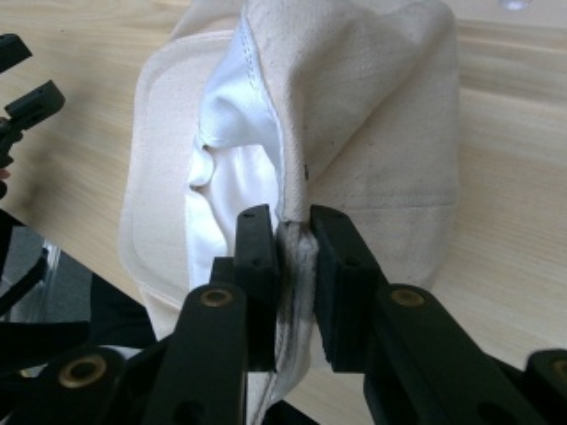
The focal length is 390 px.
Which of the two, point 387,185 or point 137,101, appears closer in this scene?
point 387,185

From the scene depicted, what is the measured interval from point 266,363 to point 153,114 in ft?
0.809

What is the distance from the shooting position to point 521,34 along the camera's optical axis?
19.5 cm

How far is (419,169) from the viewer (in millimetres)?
174

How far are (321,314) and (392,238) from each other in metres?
0.103

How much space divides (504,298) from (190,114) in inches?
8.65

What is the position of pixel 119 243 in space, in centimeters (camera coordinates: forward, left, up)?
(29.4, 12.9, -2.4)

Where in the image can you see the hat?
(378, 114)

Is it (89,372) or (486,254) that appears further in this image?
(486,254)

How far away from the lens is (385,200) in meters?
0.174

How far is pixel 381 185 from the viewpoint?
17.2cm

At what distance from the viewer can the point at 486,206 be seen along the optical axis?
8.07 inches

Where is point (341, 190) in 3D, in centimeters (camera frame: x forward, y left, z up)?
(16.9, -2.5, 1.0)

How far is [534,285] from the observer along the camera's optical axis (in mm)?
197

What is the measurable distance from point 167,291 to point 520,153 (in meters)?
0.227

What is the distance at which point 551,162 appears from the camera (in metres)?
0.192

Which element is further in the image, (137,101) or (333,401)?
(137,101)

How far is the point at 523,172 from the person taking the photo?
0.648ft
